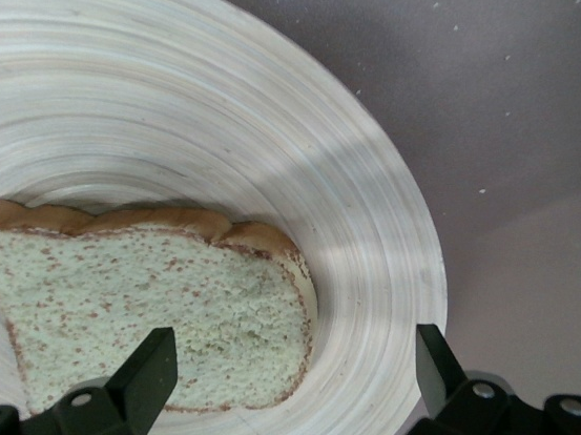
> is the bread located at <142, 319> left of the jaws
Yes.
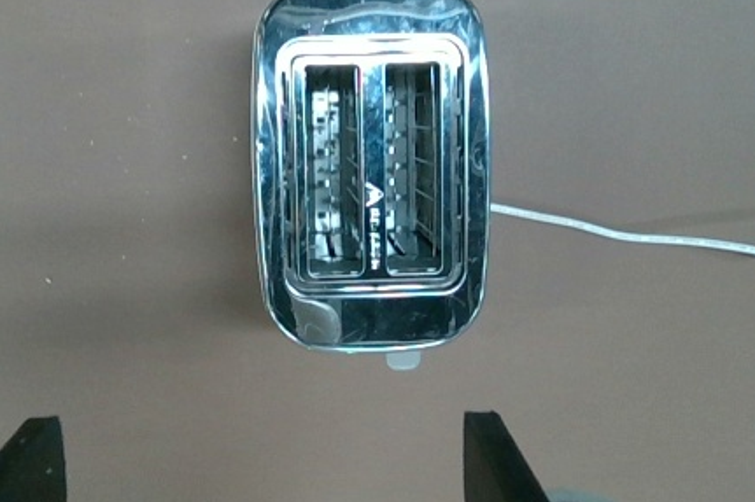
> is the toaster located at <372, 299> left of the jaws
No.
